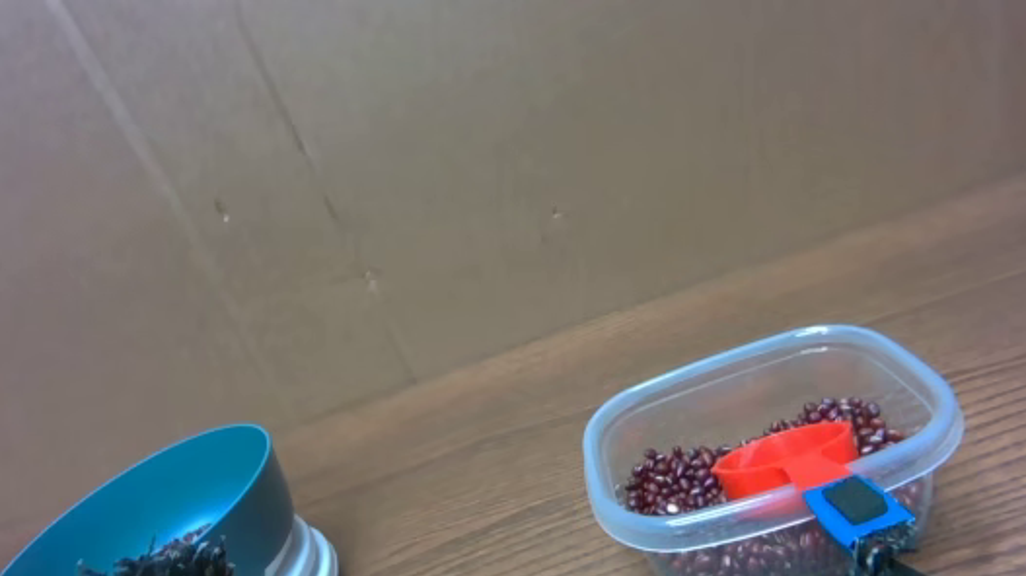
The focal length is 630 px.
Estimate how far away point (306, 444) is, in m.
0.614
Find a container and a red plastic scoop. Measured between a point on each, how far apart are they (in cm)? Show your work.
Container: at (738, 553), depth ≈ 25.7 cm
Red plastic scoop: at (760, 469), depth ≈ 27.7 cm
Difference across the image ≈ 3.4 cm
Depth difference = 27.7 - 25.7 = 2.0 cm
Straight-line distance = √(difference across the image² + depth difference²) = √(3.4² + 2.0²) = 3.9 cm
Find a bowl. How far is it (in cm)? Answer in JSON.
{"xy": [211, 483], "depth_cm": 44.1}
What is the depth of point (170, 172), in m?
0.568
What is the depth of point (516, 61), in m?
0.531
